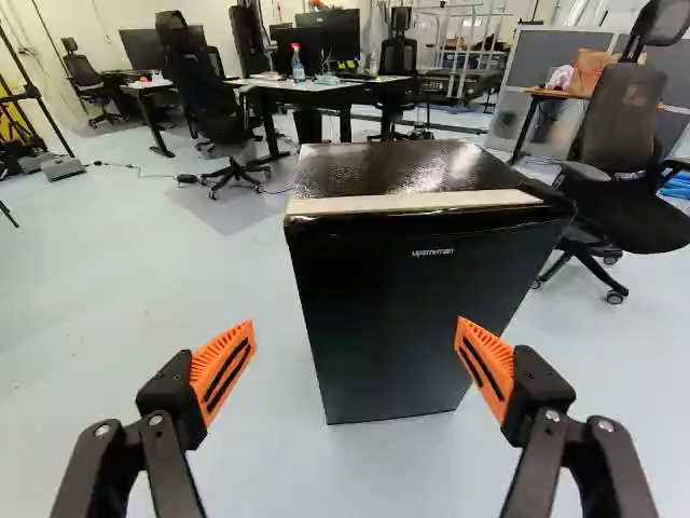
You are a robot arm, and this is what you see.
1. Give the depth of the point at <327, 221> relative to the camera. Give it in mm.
396 millimetres or so.
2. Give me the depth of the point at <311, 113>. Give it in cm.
Maybe 314.0 centimetres.
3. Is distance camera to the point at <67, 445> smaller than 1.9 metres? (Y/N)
Y.
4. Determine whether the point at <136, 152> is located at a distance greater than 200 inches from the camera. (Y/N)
N.
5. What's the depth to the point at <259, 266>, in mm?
Close to 1534 millimetres.
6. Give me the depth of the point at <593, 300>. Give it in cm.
130.4 centimetres from the camera.
